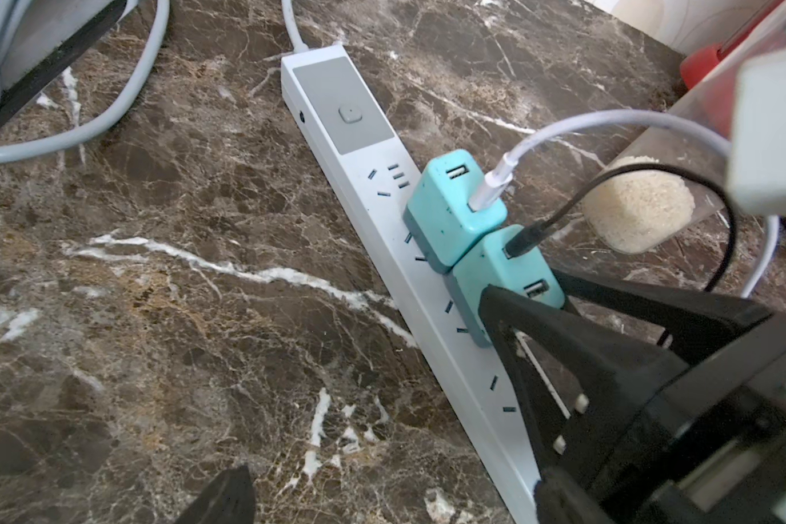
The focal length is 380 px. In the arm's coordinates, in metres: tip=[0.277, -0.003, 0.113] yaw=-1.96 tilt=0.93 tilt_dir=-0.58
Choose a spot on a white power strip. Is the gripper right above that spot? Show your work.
White power strip: at (358, 179)
Going straight down, the gripper lands at: (338, 479)
Offset right in the image ≈ -0.001 m
Offset up in the image ≈ 0.144 m
Image right, in the arm's axes = (cos(yaw), sin(yaw)) = (cos(-1.96), sin(-1.96)) = (-0.379, -0.925)
Image up, in the arm's axes = (-sin(yaw), cos(yaw)) = (0.925, -0.379)
Move = offset right · image right + offset up · image up = -0.001 · (-0.379, -0.925) + 0.144 · (0.925, -0.379) = (0.134, -0.054) m
Target = tip + move = (0.277, -0.003) + (0.134, -0.054) = (0.411, -0.057) m
Length of the move = √(0.134² + (-0.054)²) = 0.144 m
Lined up (within 0.02 m)? 0.144 ≥ 0.02, so no
